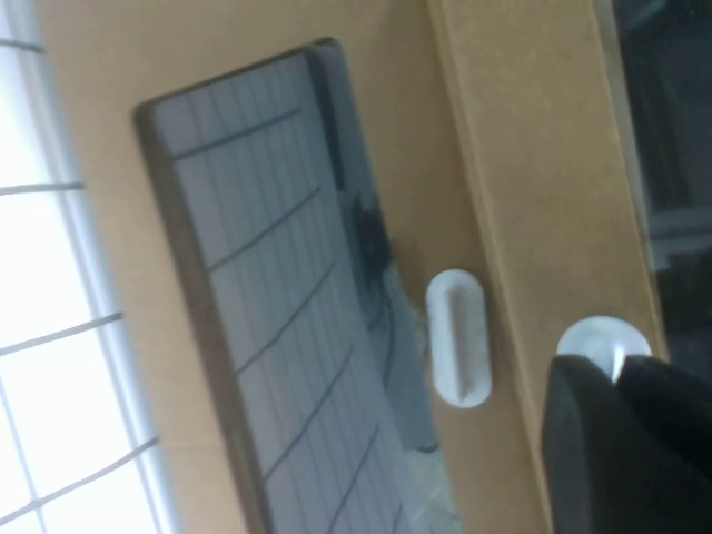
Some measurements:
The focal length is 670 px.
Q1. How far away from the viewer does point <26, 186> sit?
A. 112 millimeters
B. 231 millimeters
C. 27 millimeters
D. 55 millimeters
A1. B.

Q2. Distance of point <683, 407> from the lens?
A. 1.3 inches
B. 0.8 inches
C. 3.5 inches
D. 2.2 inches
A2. C.

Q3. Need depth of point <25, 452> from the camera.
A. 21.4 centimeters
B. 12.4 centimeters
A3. A.

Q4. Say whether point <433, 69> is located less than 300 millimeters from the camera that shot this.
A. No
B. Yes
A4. B.

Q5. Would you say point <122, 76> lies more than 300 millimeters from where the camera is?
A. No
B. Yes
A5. A.

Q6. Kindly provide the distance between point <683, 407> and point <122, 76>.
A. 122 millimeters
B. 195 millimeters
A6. B.

